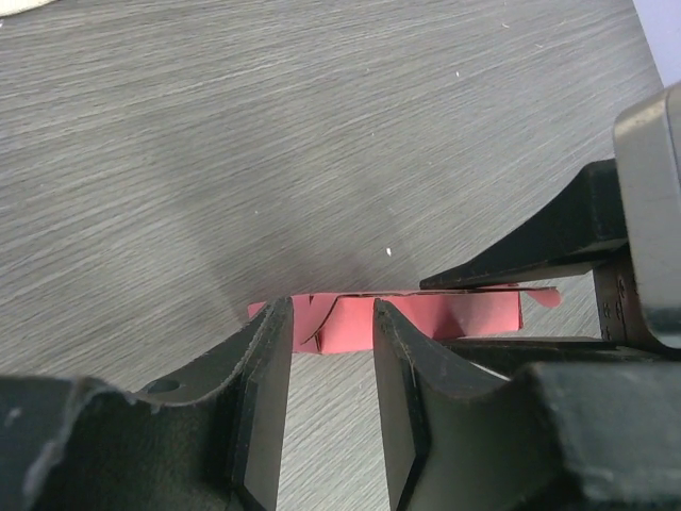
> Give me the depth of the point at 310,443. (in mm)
I'd estimate 244 millimetres.
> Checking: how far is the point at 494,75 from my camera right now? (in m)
Close to 0.371 metres.
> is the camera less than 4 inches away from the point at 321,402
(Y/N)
N.
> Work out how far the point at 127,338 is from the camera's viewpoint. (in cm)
The point at 127,338 sits about 20.5 centimetres away.
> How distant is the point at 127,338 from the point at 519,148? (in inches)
Somewhere around 13.6 inches.
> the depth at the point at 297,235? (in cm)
The point at 297,235 sits about 25.7 centimetres away.
